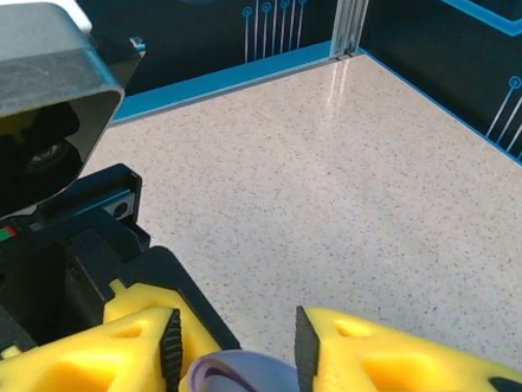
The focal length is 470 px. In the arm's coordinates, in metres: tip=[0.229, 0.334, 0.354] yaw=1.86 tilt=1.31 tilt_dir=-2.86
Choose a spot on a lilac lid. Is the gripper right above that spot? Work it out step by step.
Lilac lid: pixel (247, 390)
Where the gripper would land: (236, 357)
Gap right in the picture: about 0.002 m
Gap up in the picture: about -0.006 m
Picture right, in the arm's axes = (cos(yaw), sin(yaw)) = (cos(1.86), sin(1.86)) = (-0.285, 0.958)
Picture up, in the arm's axes = (-sin(yaw), cos(yaw)) = (-0.958, -0.285)
Move = gap right * picture right + gap up * picture up = 0.002 * (-0.285, 0.958) + (-0.006) * (-0.958, -0.285) = (0.005, 0.004) m
New position = tip + move = (0.229, 0.334) + (0.005, 0.004) = (0.234, 0.338) m
Length of the move = sqrt(0.005^2 + 0.004^2) = 0.006 m
Lined up (within 0.02 m)? 0.006 < 0.02, so yes
